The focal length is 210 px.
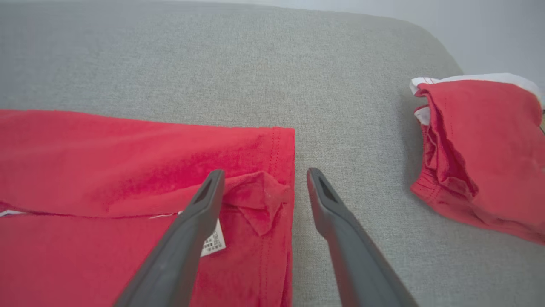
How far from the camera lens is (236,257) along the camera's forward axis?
14.9 centimetres

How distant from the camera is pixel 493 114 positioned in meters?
0.171

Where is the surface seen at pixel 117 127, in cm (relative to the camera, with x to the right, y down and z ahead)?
(-13.4, -3.7, 17.7)

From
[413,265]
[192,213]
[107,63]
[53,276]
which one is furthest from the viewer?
[107,63]

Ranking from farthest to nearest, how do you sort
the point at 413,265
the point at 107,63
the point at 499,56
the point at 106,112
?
the point at 499,56
the point at 107,63
the point at 106,112
the point at 413,265

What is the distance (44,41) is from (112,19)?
8.3 centimetres

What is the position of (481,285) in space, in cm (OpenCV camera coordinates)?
(16.8, 9.3, 15.9)

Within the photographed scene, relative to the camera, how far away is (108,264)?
0.138m

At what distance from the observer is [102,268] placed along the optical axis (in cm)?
13.6

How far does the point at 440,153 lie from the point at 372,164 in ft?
0.167

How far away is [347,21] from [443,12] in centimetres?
33.3

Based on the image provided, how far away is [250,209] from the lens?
0.159 metres

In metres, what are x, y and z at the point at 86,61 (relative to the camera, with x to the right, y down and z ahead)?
(-0.200, -0.117, 0.216)

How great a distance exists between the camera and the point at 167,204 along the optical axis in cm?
15.1

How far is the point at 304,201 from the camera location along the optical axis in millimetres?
171

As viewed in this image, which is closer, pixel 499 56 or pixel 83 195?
pixel 83 195

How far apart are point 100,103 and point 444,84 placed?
0.320 m

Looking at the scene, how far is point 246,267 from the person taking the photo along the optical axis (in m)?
0.147

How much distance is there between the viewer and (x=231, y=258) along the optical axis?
5.85 inches

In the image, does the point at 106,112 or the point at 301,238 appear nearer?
the point at 301,238

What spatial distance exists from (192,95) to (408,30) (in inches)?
14.11

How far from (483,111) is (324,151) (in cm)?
13.8

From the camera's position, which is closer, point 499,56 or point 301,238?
point 301,238
